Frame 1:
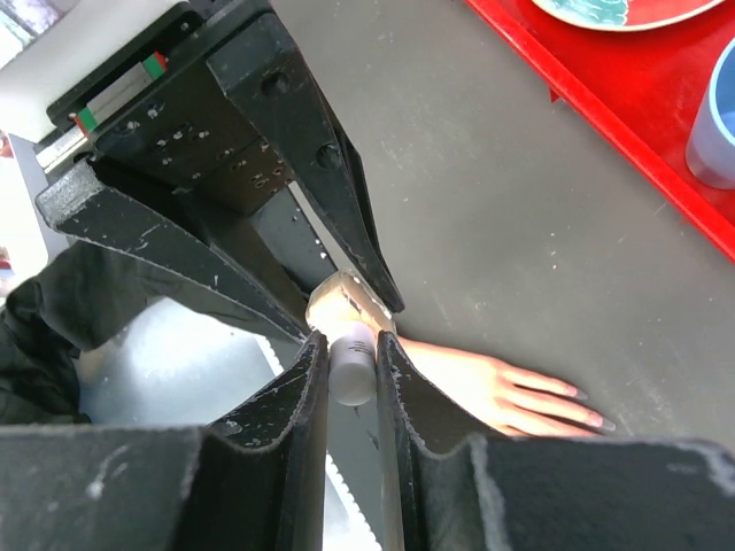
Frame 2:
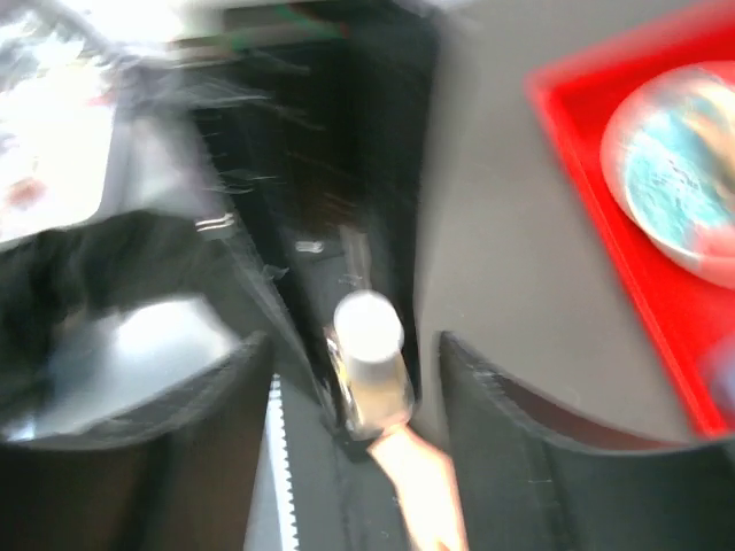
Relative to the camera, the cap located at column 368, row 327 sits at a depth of 5.4 inches.
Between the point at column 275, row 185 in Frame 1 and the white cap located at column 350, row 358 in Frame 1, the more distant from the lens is the point at column 275, row 185 in Frame 1.
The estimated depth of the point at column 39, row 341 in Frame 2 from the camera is 23.1 inches.
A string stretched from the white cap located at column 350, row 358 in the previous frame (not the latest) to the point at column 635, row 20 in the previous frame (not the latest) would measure 15.1 inches.
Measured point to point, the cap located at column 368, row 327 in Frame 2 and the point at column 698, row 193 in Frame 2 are 18.4 inches apart.
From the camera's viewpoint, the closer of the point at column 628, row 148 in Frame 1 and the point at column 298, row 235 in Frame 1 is the point at column 628, row 148 in Frame 1.
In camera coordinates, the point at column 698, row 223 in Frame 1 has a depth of 11.3 inches.
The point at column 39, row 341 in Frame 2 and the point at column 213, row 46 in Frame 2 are 25.1 inches apart.
